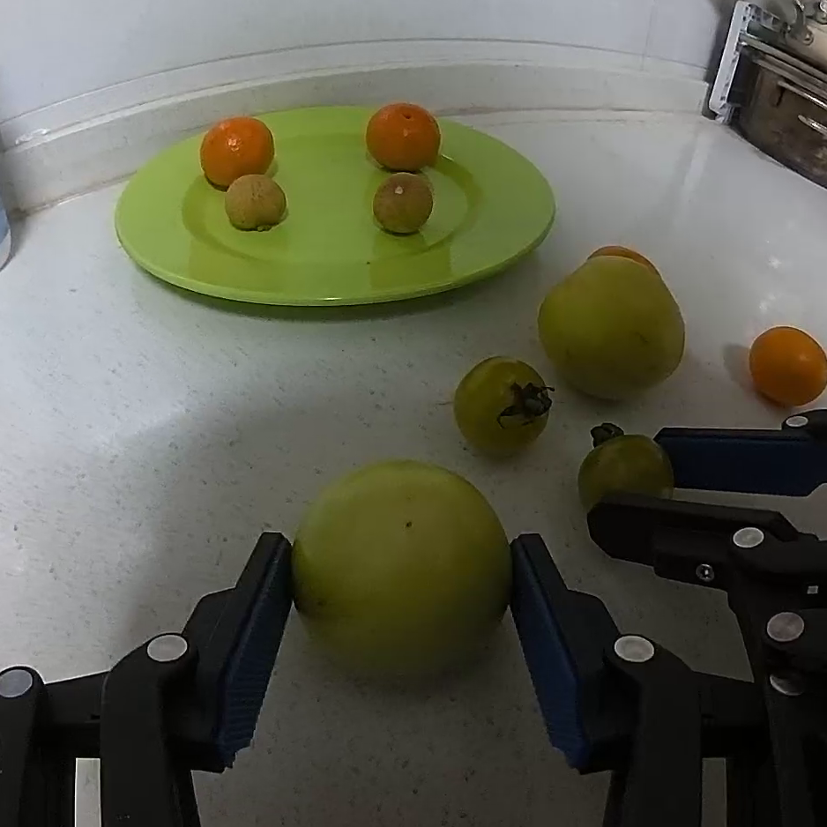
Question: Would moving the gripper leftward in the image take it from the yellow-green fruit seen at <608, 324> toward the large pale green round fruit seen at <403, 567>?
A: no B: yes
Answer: B: yes

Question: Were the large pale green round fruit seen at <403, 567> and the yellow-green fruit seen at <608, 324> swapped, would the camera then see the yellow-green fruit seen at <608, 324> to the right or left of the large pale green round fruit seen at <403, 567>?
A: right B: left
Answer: B: left

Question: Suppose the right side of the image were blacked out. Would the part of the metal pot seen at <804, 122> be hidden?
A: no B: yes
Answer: B: yes

